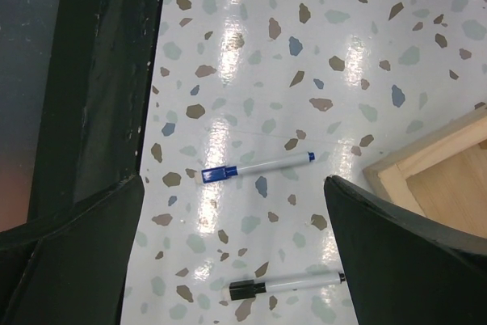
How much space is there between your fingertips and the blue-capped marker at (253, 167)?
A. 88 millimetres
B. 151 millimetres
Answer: B. 151 millimetres
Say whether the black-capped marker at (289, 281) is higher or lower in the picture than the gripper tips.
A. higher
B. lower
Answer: B. lower
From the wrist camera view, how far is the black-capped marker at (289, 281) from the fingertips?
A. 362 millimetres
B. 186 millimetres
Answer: B. 186 millimetres
